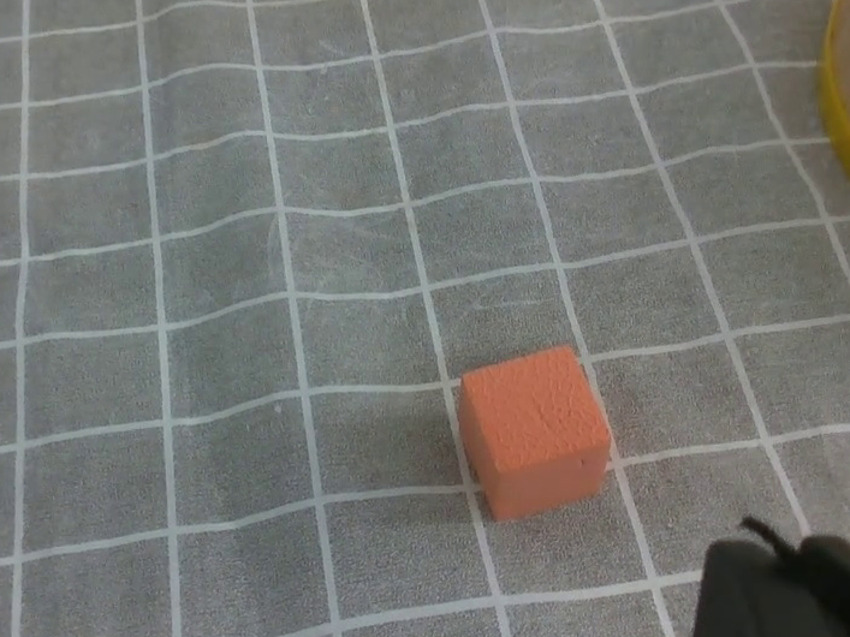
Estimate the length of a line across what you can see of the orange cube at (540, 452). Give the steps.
True size ≈ 4.7 cm
Edges: (512, 360), (557, 505)
Size in the image = √((557 − 512)² + (505 − 360)²) = 152 px
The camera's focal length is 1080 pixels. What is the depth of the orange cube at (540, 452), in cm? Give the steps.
Depth = focal length × true size ÷ size in the image = 1080 × 4.7 ÷ 152 = 33.4 cm
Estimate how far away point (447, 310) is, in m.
0.377
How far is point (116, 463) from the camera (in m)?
0.353
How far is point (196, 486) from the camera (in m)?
0.346
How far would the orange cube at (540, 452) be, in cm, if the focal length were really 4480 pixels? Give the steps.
Depth = focal length × true size ÷ size in the image = 4480 × 4.7 ÷ 152 = 138.5 cm
